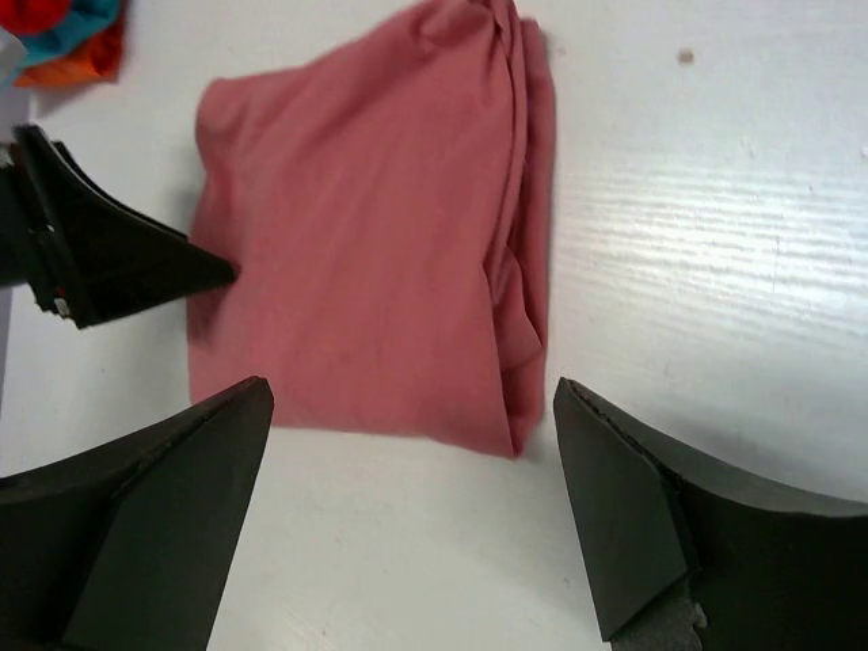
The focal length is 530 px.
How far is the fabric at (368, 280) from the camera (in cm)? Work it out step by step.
True size ≈ 20.4 cm
Endpoints: (363, 430), (378, 28)
Apparent size = √((378 − 363)² + (430 − 28)²) = 402 px
Distance from the camera = focal length × true size ÷ apparent size = 530 × 20.4 ÷ 402 = 26.9 cm
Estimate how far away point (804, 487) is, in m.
0.190
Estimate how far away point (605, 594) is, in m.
0.108
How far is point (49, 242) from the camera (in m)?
0.257
